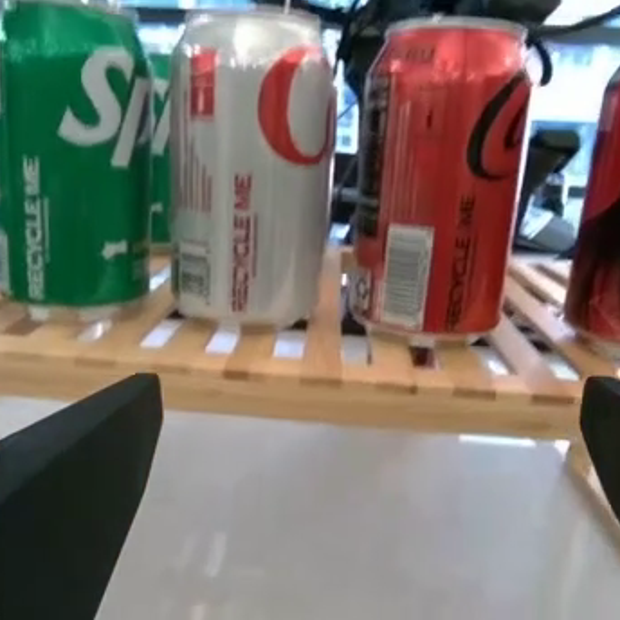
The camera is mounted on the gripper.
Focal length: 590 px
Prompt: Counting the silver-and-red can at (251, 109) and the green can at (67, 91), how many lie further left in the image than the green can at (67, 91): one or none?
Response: None.

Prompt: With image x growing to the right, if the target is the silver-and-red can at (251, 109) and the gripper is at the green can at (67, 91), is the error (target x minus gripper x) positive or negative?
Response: Positive.

